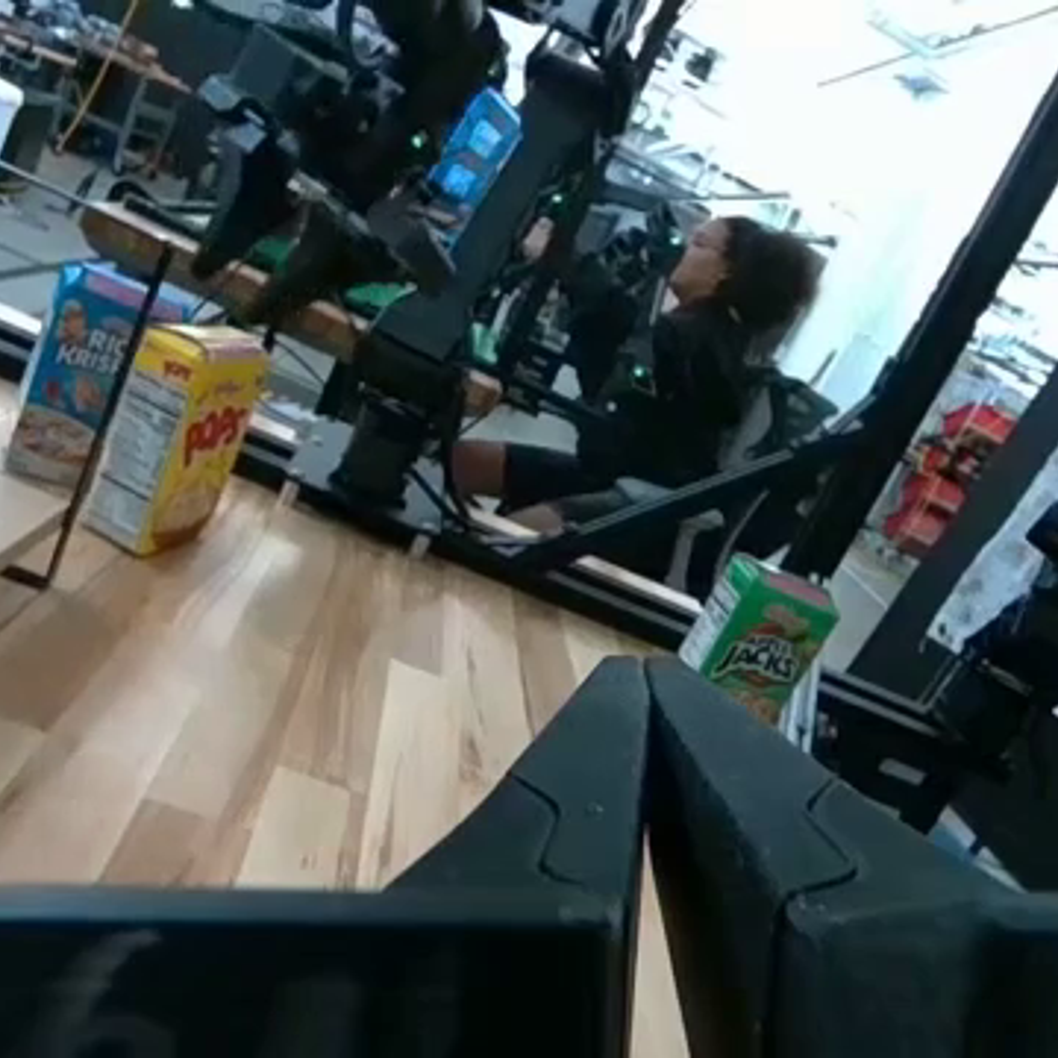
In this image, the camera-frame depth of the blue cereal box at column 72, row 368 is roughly 21.8 inches.
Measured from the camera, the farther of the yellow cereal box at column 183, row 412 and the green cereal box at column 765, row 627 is the green cereal box.
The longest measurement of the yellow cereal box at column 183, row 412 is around 5.3 inches.
